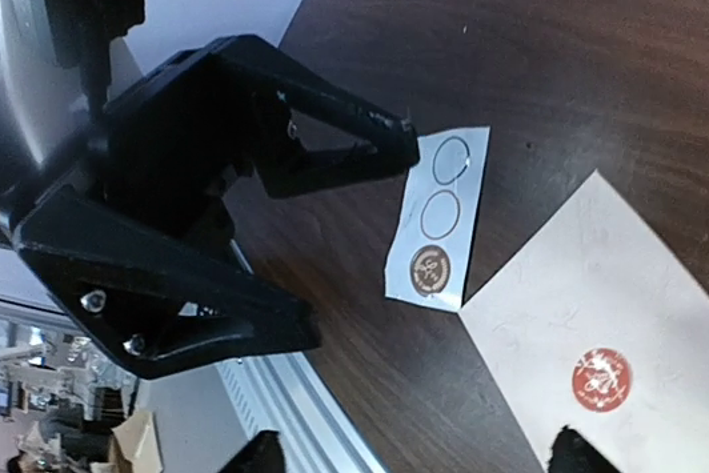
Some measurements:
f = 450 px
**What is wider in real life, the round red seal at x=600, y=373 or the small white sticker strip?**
small white sticker strip

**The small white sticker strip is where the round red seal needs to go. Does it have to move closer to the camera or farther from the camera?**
farther

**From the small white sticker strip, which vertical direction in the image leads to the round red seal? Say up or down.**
down

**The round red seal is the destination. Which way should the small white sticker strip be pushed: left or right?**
right

